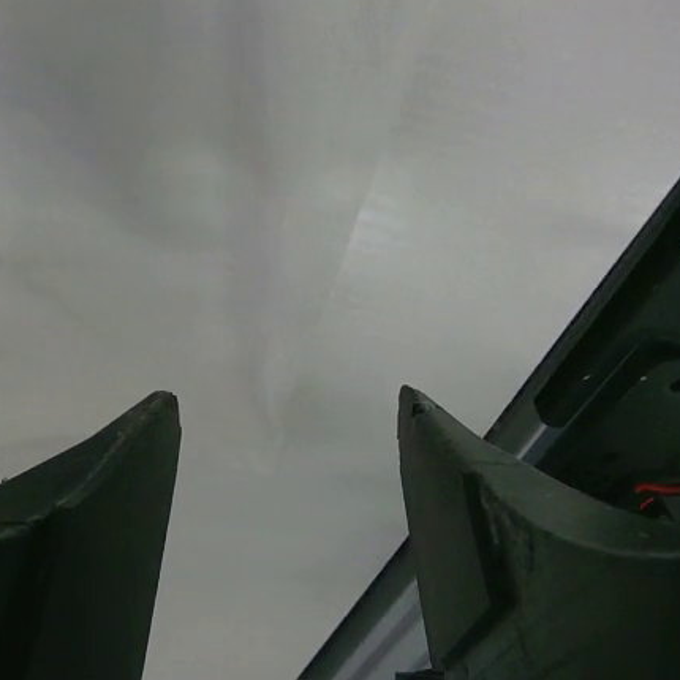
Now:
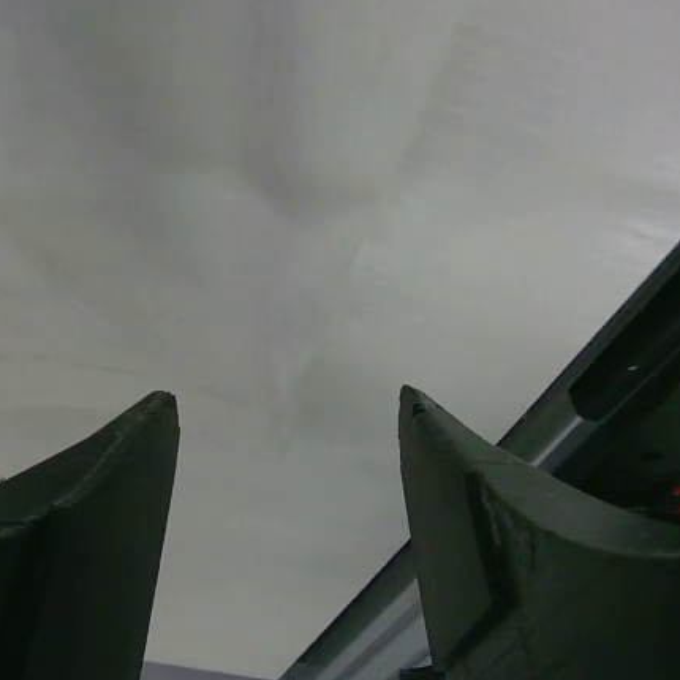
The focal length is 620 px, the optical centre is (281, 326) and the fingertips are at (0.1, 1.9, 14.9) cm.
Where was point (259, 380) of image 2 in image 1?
[250, 399]
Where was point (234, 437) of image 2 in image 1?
[229, 455]
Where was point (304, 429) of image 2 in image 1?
[294, 446]
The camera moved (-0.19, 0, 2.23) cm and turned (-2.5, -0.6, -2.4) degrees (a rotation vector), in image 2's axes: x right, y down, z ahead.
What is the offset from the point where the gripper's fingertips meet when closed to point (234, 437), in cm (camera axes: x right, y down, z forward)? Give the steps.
In image 1: (229, 455)
Lens distortion: small, but there's too little parallax to triangulate reliably
Depth ≈ 23.0 cm
Right of the camera = (x − centre x) × depth ÷ focal length = (234 − 281) × 23.0 ÷ 620 = -1.7 cm
Down from the camera = (y − centre y) × depth ÷ focal length = (437 − 326) × 23.0 ÷ 620 = 4.1 cm
Offset = (right, down, depth) − fingertips = (-1.7, 4.1, 23.0) − (0.1, 1.9, 14.9) = (-1.8, 2.2, 8.1) cm
Would the fingertips close on that exact spot? no
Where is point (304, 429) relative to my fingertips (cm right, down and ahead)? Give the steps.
In image 1: (294, 446)
Lens distortion: small, but there's too little parallax to triangulate reliably
Depth ≈ 22.5 cm
Right of the camera = (x − centre x) × depth ÷ focal length = (304 − 281) × 22.5 ÷ 620 = 0.8 cm
Down from the camera = (y − centre y) × depth ÷ focal length = (429 − 326) × 22.5 ÷ 620 = 3.7 cm
Offset = (right, down, depth) − fingertips = (0.8, 3.7, 22.5) − (0.1, 1.9, 14.9) = (0.7, 1.8, 7.6) cm
Would the fingertips close on that exact spot? no
